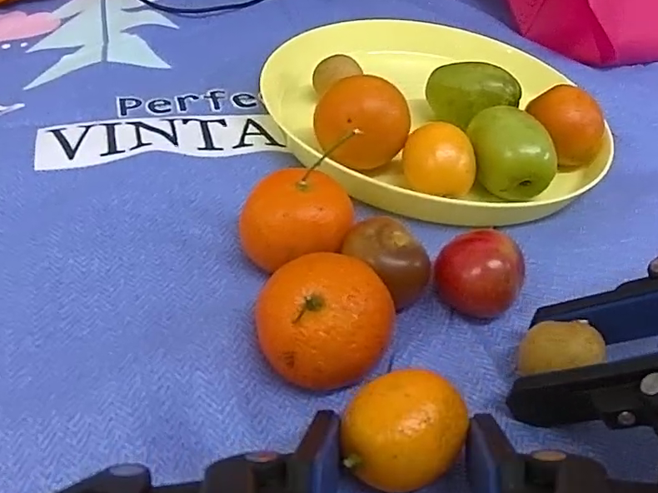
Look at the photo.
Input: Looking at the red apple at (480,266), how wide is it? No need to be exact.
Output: about 30 mm
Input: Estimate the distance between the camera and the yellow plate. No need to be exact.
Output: about 371 mm
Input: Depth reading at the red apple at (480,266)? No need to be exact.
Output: about 208 mm
